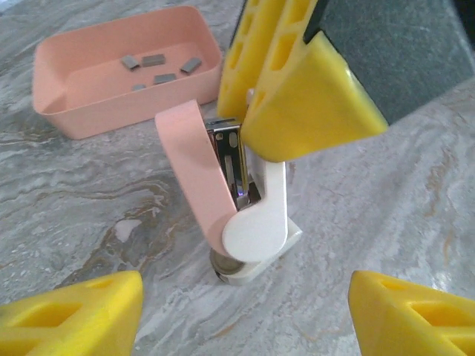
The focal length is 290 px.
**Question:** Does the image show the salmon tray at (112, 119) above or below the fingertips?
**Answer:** Above

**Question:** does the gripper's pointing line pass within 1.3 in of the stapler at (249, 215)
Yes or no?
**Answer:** Yes

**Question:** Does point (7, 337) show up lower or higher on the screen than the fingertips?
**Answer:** Lower

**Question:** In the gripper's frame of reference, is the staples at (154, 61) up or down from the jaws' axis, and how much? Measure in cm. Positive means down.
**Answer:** -4.9

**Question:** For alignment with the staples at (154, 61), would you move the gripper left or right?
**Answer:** left

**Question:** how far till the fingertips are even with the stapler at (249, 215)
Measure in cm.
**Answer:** 2.1

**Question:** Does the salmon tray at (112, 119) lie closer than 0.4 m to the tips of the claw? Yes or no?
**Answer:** Yes

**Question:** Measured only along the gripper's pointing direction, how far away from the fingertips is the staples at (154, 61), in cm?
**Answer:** 30.3

